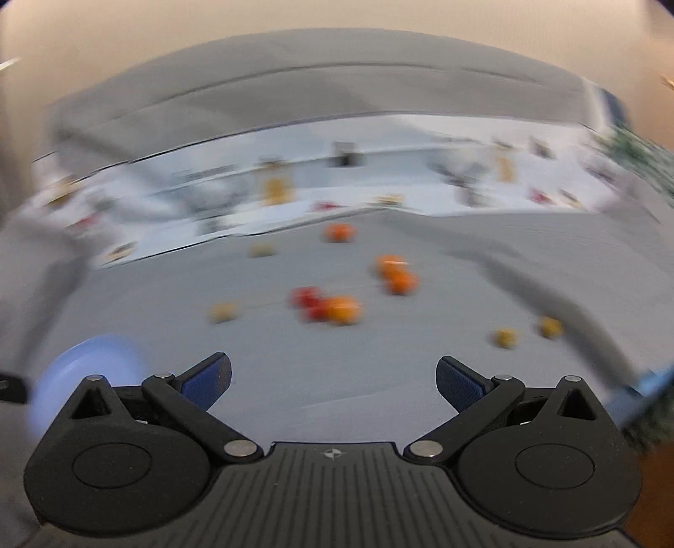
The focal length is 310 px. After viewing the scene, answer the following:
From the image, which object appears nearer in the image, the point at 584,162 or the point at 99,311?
the point at 99,311

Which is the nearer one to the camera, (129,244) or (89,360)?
(89,360)

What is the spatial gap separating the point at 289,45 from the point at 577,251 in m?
0.80

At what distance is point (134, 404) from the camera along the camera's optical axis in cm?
7.6

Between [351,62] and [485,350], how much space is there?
25.48 inches

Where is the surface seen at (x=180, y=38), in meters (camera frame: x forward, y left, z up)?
(0.585, 0.422, 0.667)

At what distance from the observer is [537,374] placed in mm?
339

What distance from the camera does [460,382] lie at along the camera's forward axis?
0.346 ft

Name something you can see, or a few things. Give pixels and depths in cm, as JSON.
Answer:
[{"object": "plain beige wall", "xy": [337, 21], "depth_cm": 64.1}]

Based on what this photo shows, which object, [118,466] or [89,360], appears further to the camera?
[89,360]

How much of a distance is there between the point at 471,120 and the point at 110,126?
2.934ft

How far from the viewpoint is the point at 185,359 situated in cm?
38.7

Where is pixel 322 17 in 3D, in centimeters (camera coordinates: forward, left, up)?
(63.0, 3.3, 72.0)

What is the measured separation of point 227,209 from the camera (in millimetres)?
696

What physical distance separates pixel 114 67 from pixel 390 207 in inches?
34.74

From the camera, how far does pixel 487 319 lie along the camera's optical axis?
0.42 meters

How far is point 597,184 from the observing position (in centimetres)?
73.3

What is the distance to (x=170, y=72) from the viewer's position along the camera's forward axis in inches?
20.80
